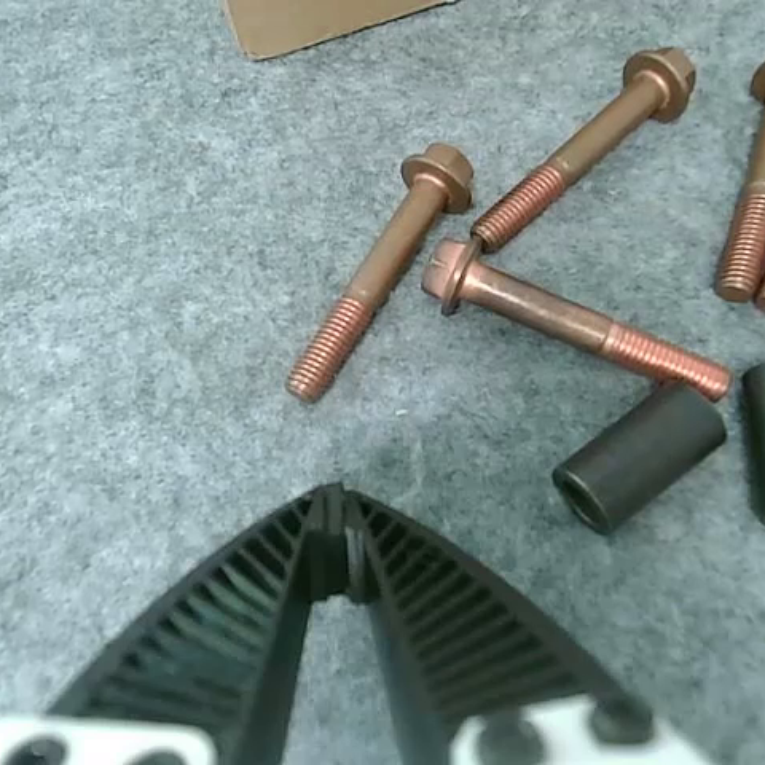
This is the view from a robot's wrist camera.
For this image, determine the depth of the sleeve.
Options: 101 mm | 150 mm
150 mm
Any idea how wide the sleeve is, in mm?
17 mm
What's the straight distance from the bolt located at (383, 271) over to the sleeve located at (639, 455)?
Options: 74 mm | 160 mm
74 mm
